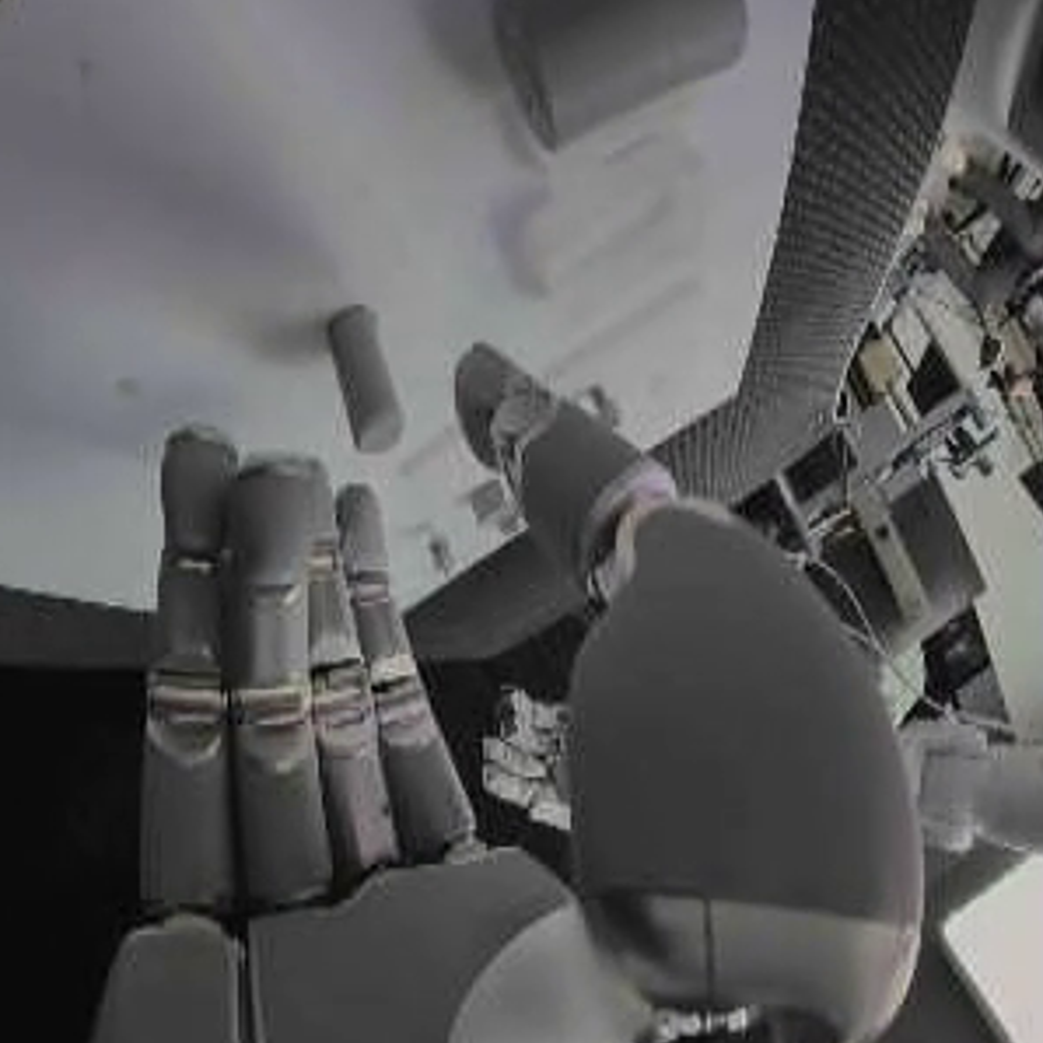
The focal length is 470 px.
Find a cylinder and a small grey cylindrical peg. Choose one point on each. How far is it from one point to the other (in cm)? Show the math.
Cylinder: at (586, 68), depth ≈ 8.3 cm
Small grey cylindrical peg: at (369, 393), depth ≈ 12.9 cm
Offset in the image plane ≈ 7.7 cm
Depth offset = 12.9 - 8.3 = 4.6 cm
Distance = √(offset in the image plane² + depth offset²) = √(7.7² + 4.6²) = 9.0 cm
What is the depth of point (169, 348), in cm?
12.8
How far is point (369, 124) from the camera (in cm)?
10.3
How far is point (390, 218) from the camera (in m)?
0.130
